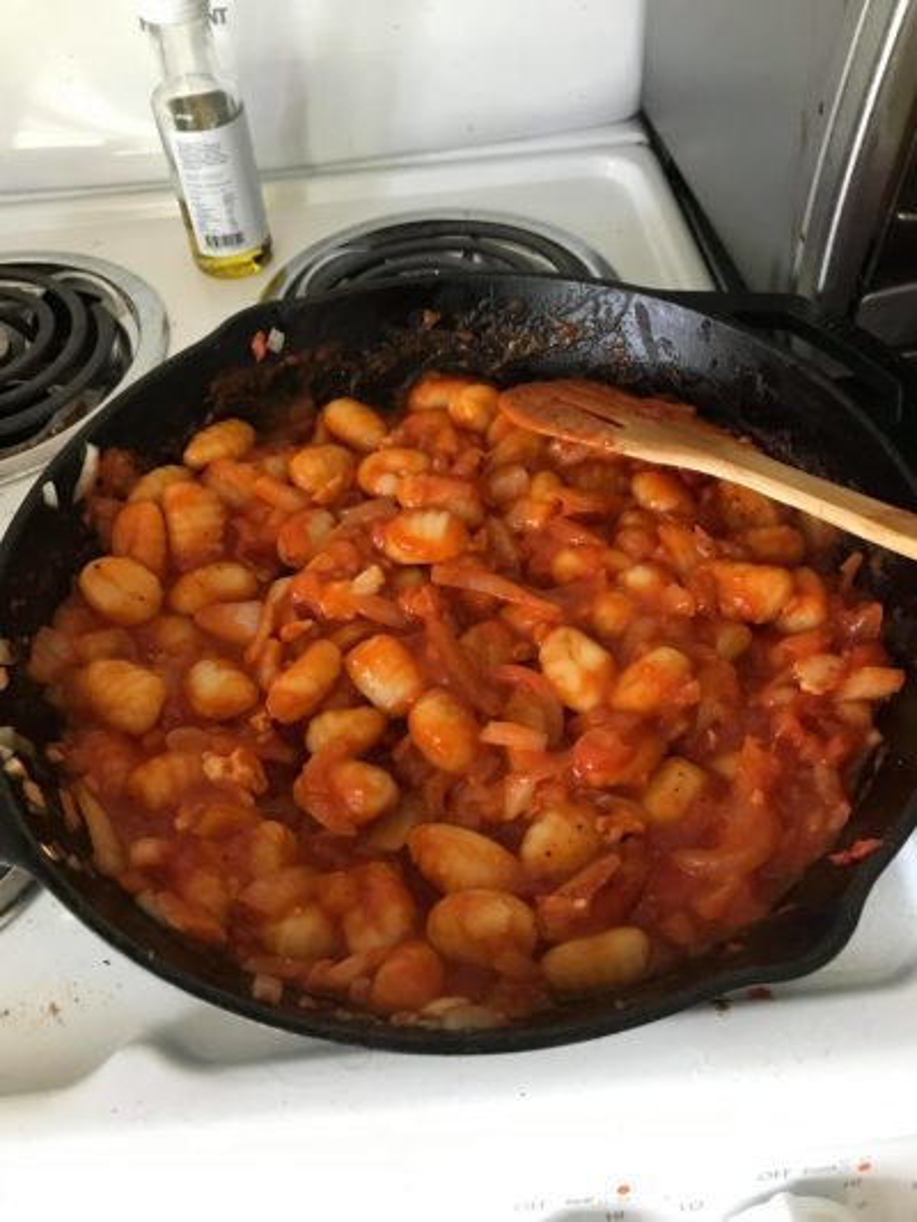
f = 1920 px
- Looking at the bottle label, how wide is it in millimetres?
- Roughly 44 mm
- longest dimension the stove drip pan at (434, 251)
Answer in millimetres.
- Roughly 196 mm
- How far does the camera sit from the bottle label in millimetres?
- Roughly 1122 mm
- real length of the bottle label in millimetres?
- Roughly 74 mm
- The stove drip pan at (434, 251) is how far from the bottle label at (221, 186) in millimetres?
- Roughly 135 mm
